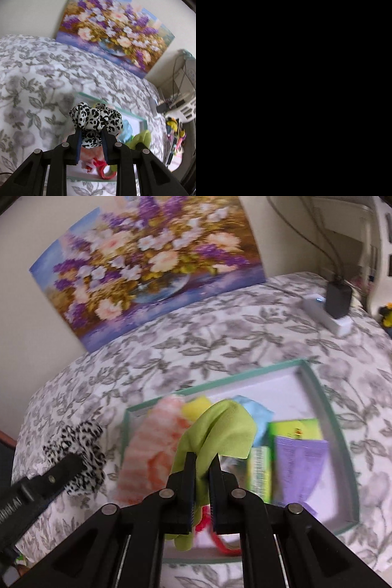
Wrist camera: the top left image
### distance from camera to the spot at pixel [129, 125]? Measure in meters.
0.284 m

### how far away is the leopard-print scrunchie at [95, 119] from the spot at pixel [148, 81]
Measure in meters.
0.640 m

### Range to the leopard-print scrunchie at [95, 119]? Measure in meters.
0.112 m

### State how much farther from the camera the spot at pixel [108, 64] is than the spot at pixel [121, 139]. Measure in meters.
0.238 m

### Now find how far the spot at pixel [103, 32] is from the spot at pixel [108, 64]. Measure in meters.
0.177 m

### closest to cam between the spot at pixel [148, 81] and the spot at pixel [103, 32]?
the spot at pixel [103, 32]

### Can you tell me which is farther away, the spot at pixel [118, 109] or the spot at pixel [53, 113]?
the spot at pixel [118, 109]

